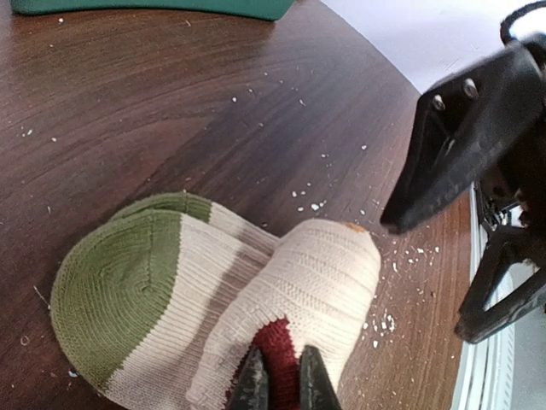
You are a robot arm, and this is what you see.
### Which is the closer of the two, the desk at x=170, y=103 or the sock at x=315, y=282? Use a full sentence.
Of the desk at x=170, y=103 and the sock at x=315, y=282, the camera is closer to the sock.

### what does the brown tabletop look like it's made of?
It looks like wood or a wood-grain laminate.

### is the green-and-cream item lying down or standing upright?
lying down

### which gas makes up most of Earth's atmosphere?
nitrogen

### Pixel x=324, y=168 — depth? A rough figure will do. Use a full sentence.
Pixel x=324, y=168 sits 7 inches from the camera.

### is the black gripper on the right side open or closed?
The gripper on the right is open, with a gap between its jaws.

